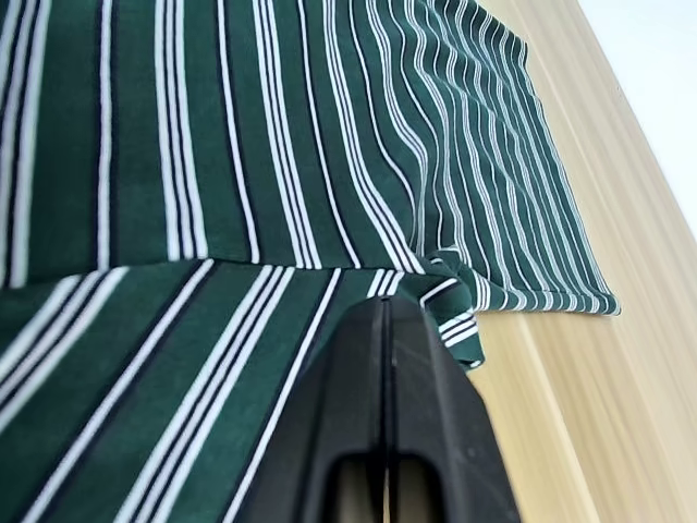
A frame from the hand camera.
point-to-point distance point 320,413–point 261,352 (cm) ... 8.6
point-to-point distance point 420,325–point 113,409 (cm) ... 11.8
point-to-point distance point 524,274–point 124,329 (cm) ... 26.5
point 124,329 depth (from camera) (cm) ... 12.1
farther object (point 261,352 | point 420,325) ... point 261,352
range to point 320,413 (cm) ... 6.0
